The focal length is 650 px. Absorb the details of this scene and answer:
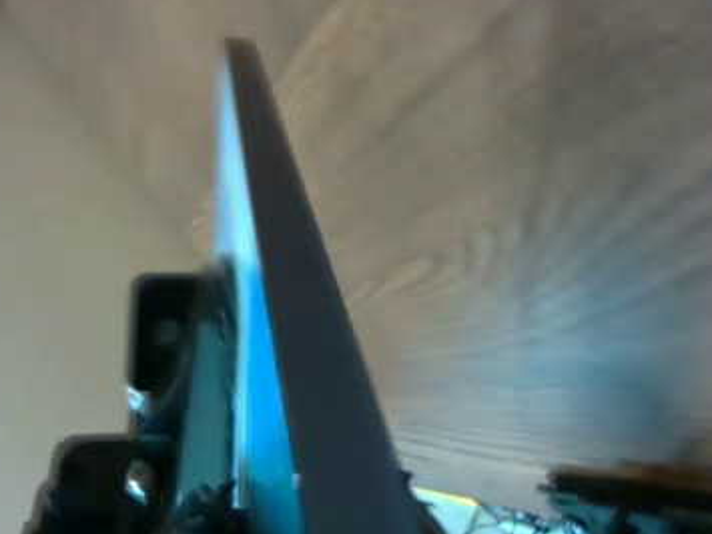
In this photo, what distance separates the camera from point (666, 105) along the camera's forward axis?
271mm

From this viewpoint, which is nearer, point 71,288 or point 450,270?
point 450,270

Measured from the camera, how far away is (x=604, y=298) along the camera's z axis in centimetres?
36.4

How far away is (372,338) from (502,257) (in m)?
0.238

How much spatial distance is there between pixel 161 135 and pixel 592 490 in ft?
1.739

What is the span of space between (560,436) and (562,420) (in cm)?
2.2

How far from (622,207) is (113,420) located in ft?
2.200

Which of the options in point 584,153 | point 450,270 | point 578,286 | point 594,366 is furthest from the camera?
point 450,270

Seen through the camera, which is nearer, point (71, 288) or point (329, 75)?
point (329, 75)

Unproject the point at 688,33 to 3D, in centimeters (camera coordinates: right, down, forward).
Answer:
(12.2, -8.6, 24.9)

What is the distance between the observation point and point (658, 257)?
1.052 feet

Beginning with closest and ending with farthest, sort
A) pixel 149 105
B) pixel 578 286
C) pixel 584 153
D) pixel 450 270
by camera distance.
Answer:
1. pixel 584 153
2. pixel 578 286
3. pixel 450 270
4. pixel 149 105

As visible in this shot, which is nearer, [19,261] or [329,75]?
[329,75]

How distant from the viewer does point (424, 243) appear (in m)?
0.457

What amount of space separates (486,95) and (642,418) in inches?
8.63

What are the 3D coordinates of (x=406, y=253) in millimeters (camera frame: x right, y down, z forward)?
(36, -9, 481)

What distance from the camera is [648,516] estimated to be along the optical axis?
0.406 meters

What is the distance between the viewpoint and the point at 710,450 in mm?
377

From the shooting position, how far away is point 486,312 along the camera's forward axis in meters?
0.454

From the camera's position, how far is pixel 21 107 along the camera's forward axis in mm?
820

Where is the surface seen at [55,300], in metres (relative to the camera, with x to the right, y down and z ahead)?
(-0.376, 0.041, 0.789)

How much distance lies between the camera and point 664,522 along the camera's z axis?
0.394 m

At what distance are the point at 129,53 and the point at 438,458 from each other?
0.512 m
